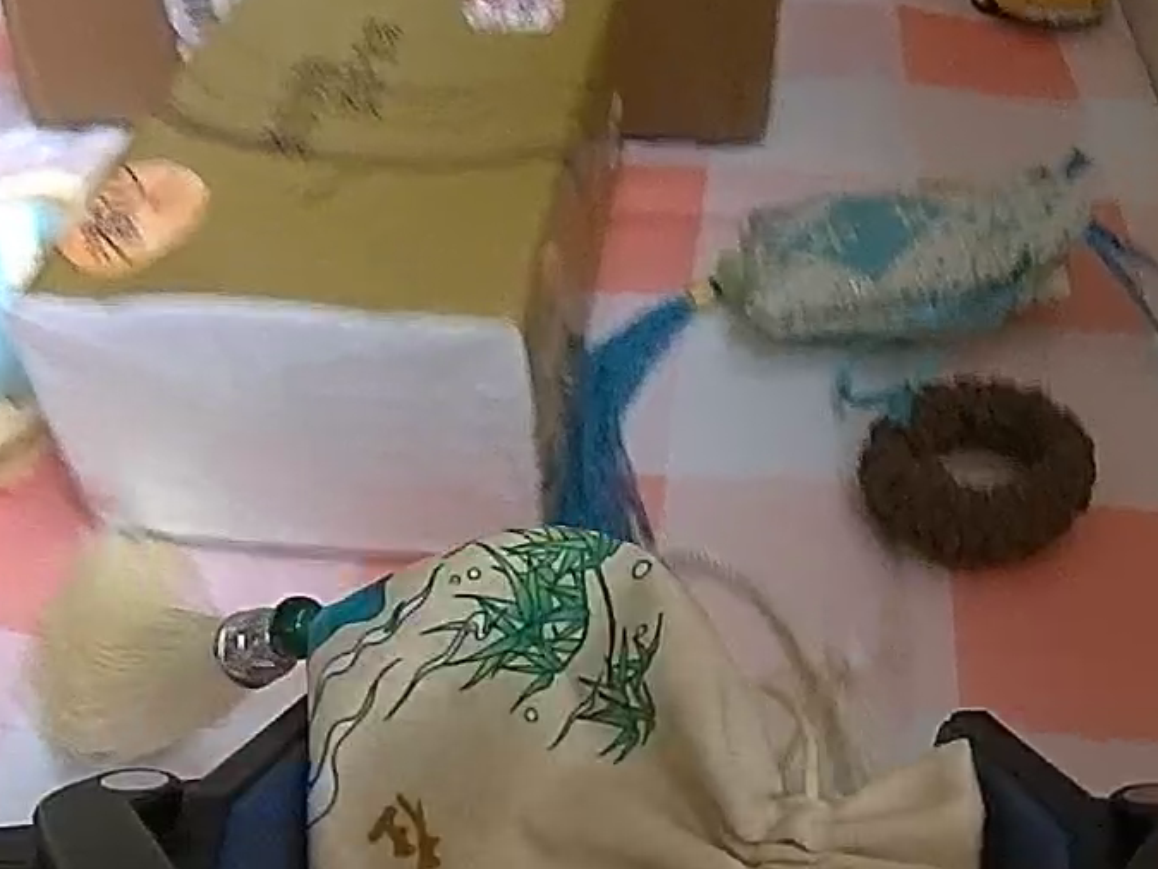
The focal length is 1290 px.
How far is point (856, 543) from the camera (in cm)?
24.1
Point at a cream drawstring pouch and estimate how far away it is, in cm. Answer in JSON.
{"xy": [557, 782], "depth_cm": 11.8}
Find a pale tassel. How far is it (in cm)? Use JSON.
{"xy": [122, 648], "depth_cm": 21.1}
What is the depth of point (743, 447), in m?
0.260
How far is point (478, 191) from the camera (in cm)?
22.2
